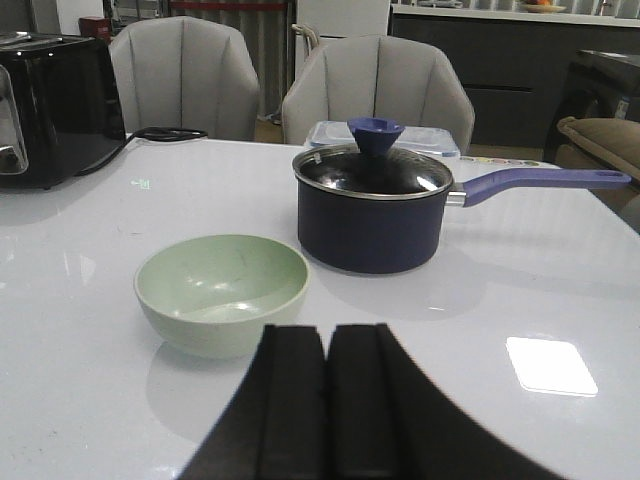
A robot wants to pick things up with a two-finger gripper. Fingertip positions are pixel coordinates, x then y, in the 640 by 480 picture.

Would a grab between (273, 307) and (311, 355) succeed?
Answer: Yes

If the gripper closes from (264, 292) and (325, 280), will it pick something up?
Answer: Yes

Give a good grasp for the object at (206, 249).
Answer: [[276, 322], [313, 331]]

